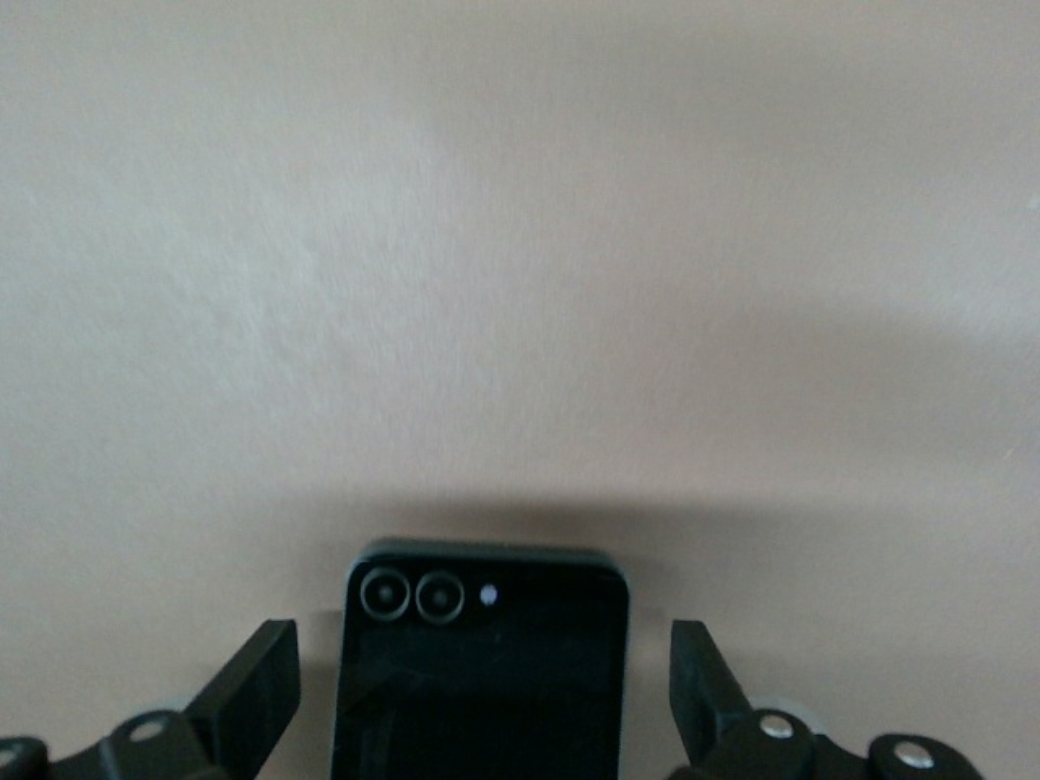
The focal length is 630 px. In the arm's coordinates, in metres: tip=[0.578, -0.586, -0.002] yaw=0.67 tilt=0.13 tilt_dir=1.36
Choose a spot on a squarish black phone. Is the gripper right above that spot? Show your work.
Squarish black phone: at (481, 675)
Going straight down, the gripper lands at: (485, 635)
Gap right in the picture ≈ -0.002 m
Gap up in the picture ≈ -0.004 m
Picture right, in the arm's axes = (cos(yaw), sin(yaw)) = (cos(0.67), sin(0.67)) = (0.784, 0.621)
Picture up, in the arm's axes = (-sin(yaw), cos(yaw)) = (-0.621, 0.784)
Move = gap right × picture right + gap up × picture up = -0.002 × (0.784, 0.621) + (-0.004) × (-0.621, 0.784) = (0.001, -0.004) m
Goal = tip + move = (0.578, -0.586) + (0.001, -0.004) = (0.579, -0.590) m
Length of the move = √(0.001² + (-0.004)²) = 0.004 m
Lined up (within 0.02 m)? 0.004 < 0.02, so yes
